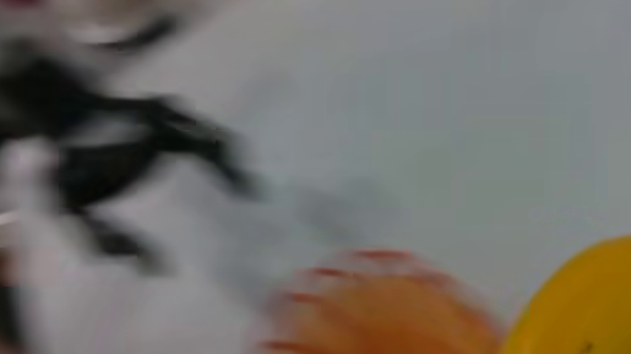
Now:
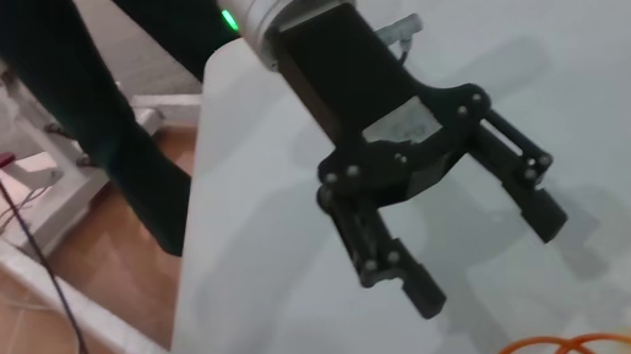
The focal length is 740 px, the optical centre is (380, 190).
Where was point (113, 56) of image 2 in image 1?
out of view
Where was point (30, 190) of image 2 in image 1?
out of view
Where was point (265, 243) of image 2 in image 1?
[73, 294]
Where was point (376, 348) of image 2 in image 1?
[184, 336]
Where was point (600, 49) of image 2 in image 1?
[308, 68]
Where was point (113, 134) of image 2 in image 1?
out of view
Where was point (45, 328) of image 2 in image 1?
out of view
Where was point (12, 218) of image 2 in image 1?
out of view
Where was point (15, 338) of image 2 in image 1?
out of view
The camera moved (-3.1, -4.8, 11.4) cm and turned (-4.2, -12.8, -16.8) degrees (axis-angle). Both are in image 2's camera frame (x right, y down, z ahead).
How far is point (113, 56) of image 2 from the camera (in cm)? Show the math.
Match in image 1: out of view, so can't triangulate
Estimated depth ~ 224.6 cm
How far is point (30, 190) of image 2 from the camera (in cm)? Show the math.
Match in image 1: out of view, so can't triangulate
Estimated depth ~ 196.8 cm
